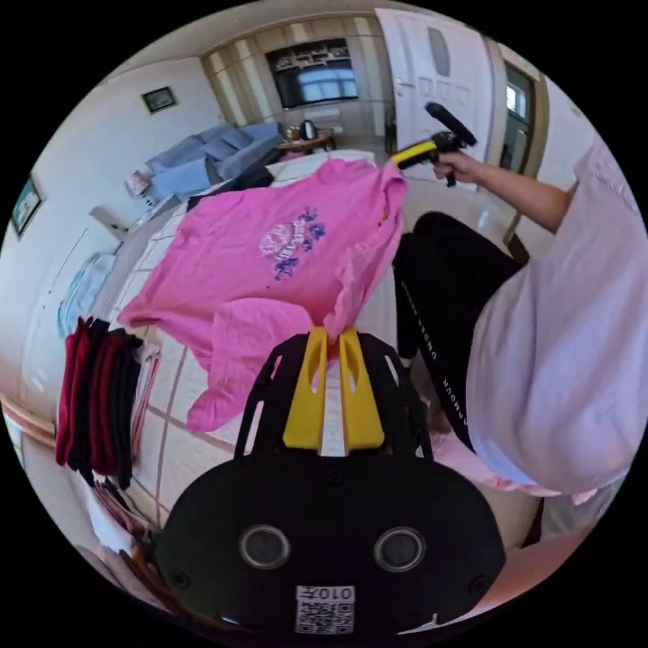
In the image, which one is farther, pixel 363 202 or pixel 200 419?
pixel 363 202

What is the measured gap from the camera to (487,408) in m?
0.18

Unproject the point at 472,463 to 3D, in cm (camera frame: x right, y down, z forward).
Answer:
(32.8, 29.7, 28.3)

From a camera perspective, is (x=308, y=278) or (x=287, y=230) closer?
(x=308, y=278)

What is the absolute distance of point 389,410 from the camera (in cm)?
7.0

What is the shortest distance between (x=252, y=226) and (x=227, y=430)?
0.43 m

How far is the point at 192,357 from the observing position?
0.892 feet

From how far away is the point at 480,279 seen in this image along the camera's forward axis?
12.06 inches

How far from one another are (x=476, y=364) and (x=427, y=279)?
203 millimetres

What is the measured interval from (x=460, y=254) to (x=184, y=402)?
60.6 centimetres

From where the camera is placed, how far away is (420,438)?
0.197 ft

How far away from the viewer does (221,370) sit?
0.24 metres

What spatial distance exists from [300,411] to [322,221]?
1.262ft

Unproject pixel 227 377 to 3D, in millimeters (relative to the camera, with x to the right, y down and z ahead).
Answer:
(-132, 63, 231)

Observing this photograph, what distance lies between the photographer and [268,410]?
71 millimetres

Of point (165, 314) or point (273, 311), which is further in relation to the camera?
point (165, 314)

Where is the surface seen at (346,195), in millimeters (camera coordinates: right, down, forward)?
(49, -321, 382)

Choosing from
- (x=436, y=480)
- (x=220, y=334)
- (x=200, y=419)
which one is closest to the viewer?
(x=436, y=480)

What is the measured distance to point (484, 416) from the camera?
0.19 metres

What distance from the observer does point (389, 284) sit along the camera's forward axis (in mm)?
338

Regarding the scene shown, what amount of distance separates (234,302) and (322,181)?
1.335 feet

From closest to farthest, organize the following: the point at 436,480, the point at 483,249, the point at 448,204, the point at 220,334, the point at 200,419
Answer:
1. the point at 436,480
2. the point at 200,419
3. the point at 220,334
4. the point at 483,249
5. the point at 448,204

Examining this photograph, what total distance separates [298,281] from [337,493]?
0.924 ft
